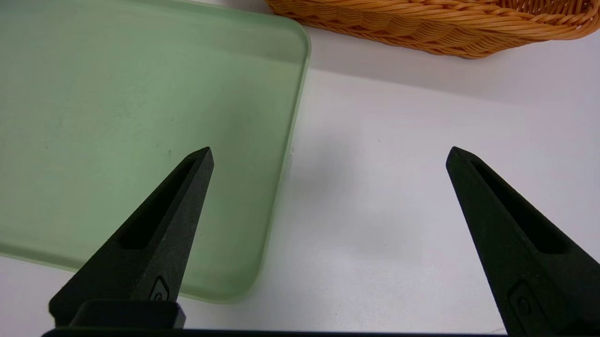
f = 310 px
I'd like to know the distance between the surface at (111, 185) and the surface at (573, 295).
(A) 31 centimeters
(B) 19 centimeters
(A) 31 centimeters
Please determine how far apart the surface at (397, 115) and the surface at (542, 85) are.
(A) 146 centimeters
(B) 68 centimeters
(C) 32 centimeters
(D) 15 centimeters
(D) 15 centimeters
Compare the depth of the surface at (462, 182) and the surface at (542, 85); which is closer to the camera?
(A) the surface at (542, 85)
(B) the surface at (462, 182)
(B) the surface at (462, 182)
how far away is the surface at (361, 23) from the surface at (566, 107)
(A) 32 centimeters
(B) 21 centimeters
(B) 21 centimeters
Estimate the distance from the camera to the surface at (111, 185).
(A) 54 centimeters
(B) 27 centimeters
(B) 27 centimeters
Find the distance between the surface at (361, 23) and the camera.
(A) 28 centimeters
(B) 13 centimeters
(A) 28 centimeters
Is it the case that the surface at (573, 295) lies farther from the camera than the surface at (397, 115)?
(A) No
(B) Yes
(A) No
